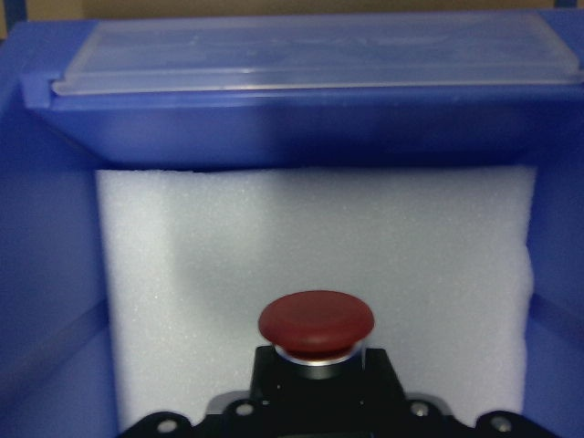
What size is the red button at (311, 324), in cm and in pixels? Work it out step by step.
Physical size ≈ 3.8 cm
Edges: (258, 324), (373, 324)
Size in the image = 373 - 258 = 115 px
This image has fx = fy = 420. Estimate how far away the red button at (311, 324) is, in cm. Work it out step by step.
Distance from the camera = focal length × physical size / size in the image = 420 × 3.8 / 115 = 13.9 cm
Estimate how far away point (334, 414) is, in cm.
11.2
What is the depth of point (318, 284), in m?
0.173
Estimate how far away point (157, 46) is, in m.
0.135
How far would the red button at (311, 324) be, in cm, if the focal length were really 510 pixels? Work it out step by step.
Distance from the camera = focal length × physical size / size in the image = 510 × 3.8 / 115 = 16.9 cm
